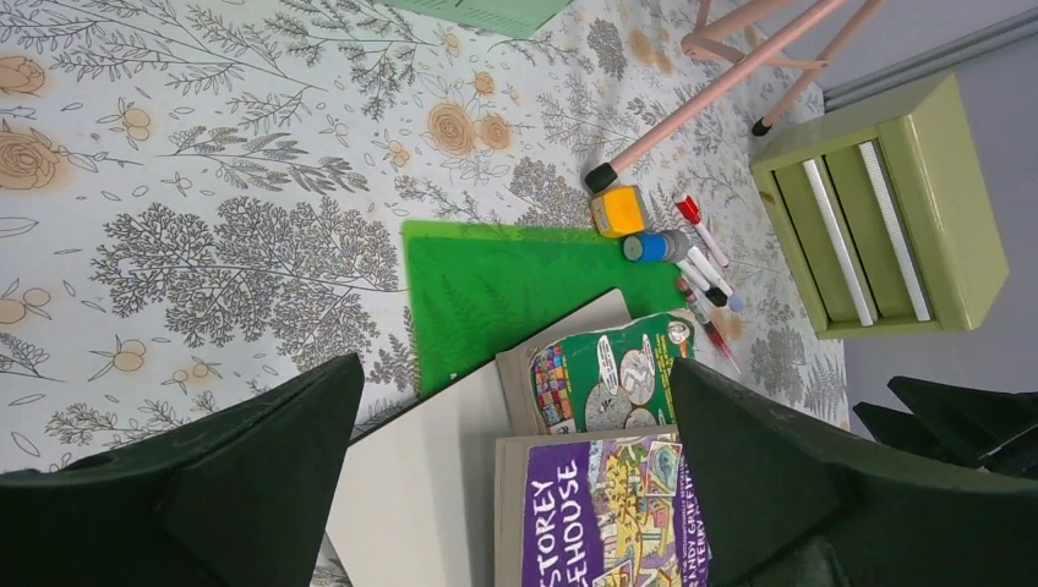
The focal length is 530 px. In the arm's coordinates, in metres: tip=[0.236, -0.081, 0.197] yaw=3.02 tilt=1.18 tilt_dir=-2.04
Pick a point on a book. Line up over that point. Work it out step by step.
Book: at (596, 519)
Spot straight below the gripper: (299, 380)
Error right in the image ≈ 0.172 m
Error up in the image ≈ -0.086 m
Image right, in the arm's axes = (cos(yaw), sin(yaw)) = (cos(3.02), sin(3.02)) = (-0.993, 0.121)
Image up, in the arm's axes = (-sin(yaw), cos(yaw)) = (-0.121, -0.993)
Move = error right * image right + error up * image up = 0.172 * (-0.993, 0.121) + (-0.086) * (-0.121, -0.993) = (-0.160, 0.106) m
Target = tip + move = (0.236, -0.081) + (-0.160, 0.106) = (0.076, 0.025) m
Length of the move = sqrt((-0.160)^2 + 0.106^2) = 0.192 m
Lined up already (within 0.02 m)? 0.192 >= 0.02, so no
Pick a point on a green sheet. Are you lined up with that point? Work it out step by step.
Green sheet: at (498, 278)
Spot straight below the gripper: (299, 380)
Error right in the image ≈ 0.138 m
Error up in the image ≈ 0.079 m
Image right, in the arm's axes = (cos(yaw), sin(yaw)) = (cos(3.02), sin(3.02)) = (-0.993, 0.121)
Image up, in the arm's axes = (-sin(yaw), cos(yaw)) = (-0.121, -0.993)
Move = error right * image right + error up * image up = 0.138 * (-0.993, 0.121) + 0.079 * (-0.121, -0.993) = (-0.147, -0.062) m
Target = tip + move = (0.236, -0.081) + (-0.147, -0.062) = (0.089, -0.143) m
Length of the move = sqrt((-0.147)^2 + (-0.062)^2) = 0.160 m
Lined up (within 0.02 m)? 0.160 >= 0.02, so no
